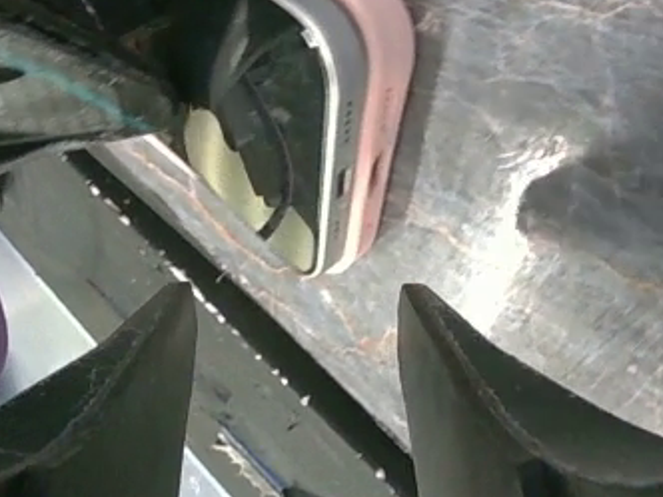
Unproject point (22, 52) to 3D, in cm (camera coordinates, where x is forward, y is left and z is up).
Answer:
(15.4, 6.3, 4.0)

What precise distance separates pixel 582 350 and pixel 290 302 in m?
0.10

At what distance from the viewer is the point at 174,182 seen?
24.4 cm

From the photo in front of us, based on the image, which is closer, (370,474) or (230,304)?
(370,474)

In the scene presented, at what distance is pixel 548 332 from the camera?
157 mm

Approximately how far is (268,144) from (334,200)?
0.02 meters

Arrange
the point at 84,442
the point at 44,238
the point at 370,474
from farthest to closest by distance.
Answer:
1. the point at 44,238
2. the point at 370,474
3. the point at 84,442

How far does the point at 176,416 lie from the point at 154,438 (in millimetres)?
17

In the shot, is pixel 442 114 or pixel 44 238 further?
pixel 44 238

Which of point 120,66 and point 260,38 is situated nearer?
point 260,38

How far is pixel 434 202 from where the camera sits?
161mm

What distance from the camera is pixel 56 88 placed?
0.537ft

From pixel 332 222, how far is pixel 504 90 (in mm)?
46

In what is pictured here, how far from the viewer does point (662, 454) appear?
0.07 metres

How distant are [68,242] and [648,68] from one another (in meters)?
0.28

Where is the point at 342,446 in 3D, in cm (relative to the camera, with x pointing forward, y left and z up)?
(24.7, -0.3, -6.1)

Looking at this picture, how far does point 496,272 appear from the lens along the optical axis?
0.518ft

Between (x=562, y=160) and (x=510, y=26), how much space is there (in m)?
0.02

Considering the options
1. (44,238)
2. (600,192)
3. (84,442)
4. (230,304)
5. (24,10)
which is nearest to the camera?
(84,442)

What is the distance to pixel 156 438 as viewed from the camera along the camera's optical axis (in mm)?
105

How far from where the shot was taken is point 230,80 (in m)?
0.16

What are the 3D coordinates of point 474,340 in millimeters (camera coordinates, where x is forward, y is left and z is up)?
(112, -20, -13)

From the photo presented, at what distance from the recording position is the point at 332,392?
0.799ft
